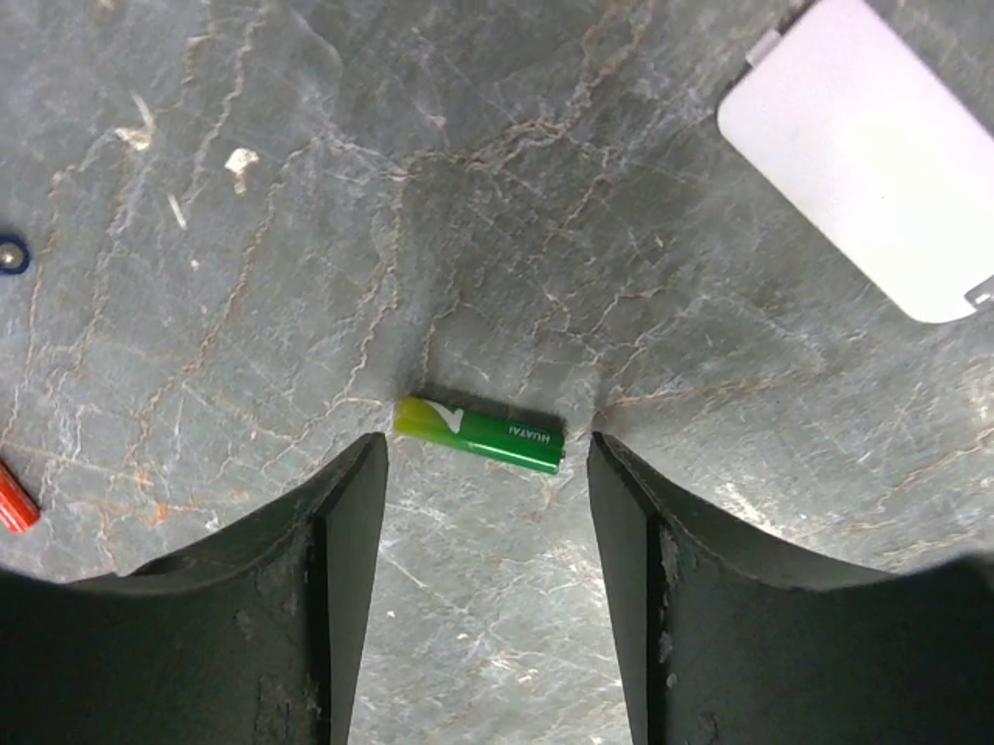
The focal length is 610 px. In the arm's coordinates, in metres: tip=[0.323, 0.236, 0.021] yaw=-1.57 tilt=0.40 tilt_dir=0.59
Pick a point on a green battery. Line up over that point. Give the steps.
Green battery: pixel (505, 441)
Where the gripper would land: (488, 438)
Gap right in the image ≈ 0.005 m
Gap up in the image ≈ 0.000 m
Image right, in the arm's axes = (cos(yaw), sin(yaw)) = (cos(-1.57), sin(-1.57)) = (0.001, -1.000)
Image up, in the arm's axes = (-sin(yaw), cos(yaw)) = (1.000, 0.001)
Move = gap right × image right + gap up × image up = 0.005 × (0.001, -1.000) + 0.000 × (1.000, 0.001) = (0.000, -0.005) m
Target = tip + move = (0.323, 0.236) + (0.000, -0.005) = (0.323, 0.231) m
Length of the move = √(0.000² + (-0.005)²) = 0.005 m
Lined up before the move (within 0.02 m)? 0.005 < 0.02, so yes
